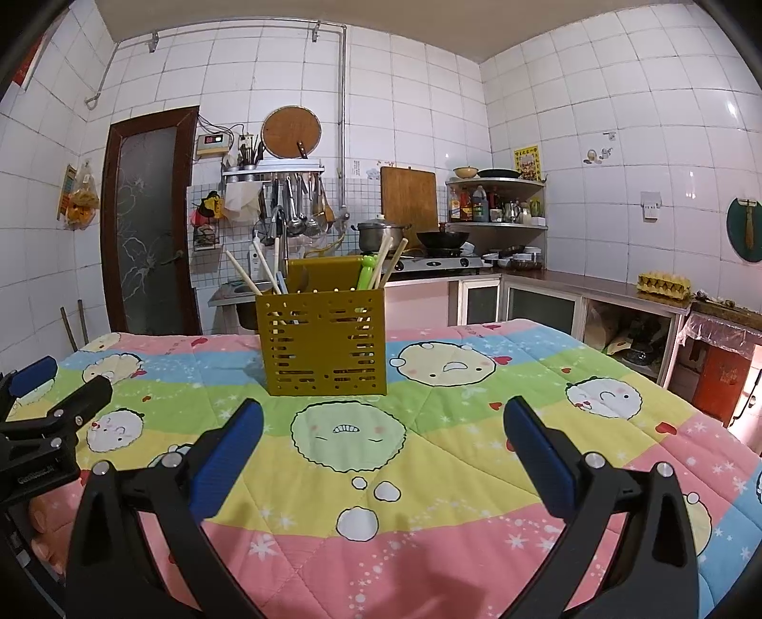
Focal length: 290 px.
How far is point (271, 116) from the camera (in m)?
1.371
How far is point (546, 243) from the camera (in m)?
1.831
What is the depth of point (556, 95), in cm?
138.9
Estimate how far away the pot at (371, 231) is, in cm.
149.8
